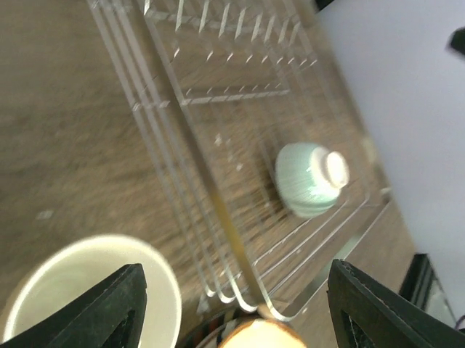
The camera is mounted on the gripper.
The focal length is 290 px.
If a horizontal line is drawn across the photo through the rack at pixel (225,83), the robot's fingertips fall below it.
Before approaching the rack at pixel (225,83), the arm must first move 1.5 cm to the left and 2.1 cm up.
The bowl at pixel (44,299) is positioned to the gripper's left.
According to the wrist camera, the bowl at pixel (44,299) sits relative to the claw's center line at 9.5 cm down.
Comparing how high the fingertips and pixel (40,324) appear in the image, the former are higher.
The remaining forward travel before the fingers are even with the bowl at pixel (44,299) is 7.6 cm.
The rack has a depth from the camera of 40.7 cm.
